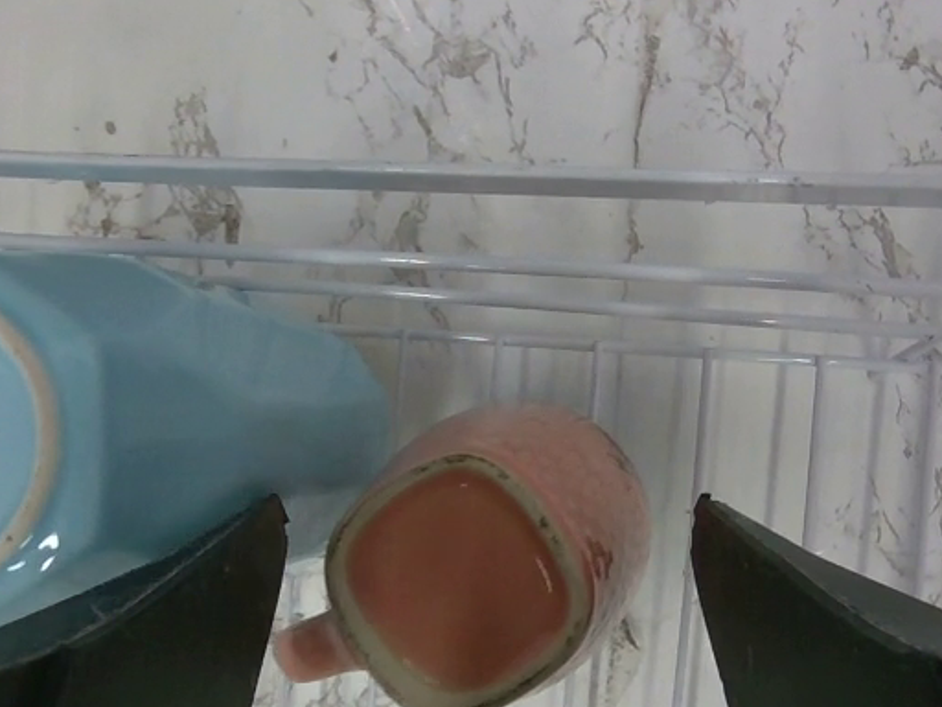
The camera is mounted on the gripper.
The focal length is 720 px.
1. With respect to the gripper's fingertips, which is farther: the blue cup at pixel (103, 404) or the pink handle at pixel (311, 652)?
the blue cup
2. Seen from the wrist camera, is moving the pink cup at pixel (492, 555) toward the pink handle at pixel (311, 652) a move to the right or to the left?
left
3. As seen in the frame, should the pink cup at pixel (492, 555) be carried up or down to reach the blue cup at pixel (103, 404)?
up
